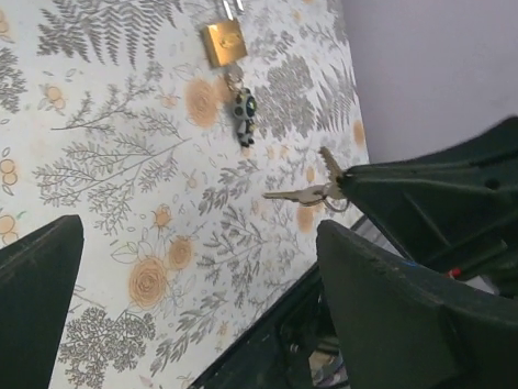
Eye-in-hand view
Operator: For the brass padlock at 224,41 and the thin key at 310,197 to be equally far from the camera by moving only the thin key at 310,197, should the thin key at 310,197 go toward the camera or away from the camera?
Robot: away from the camera
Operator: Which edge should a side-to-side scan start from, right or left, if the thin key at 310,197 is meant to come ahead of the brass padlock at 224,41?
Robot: right
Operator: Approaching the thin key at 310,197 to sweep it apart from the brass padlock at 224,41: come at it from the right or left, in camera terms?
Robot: left
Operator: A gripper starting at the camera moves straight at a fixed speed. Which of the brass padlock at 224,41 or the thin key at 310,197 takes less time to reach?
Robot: the thin key
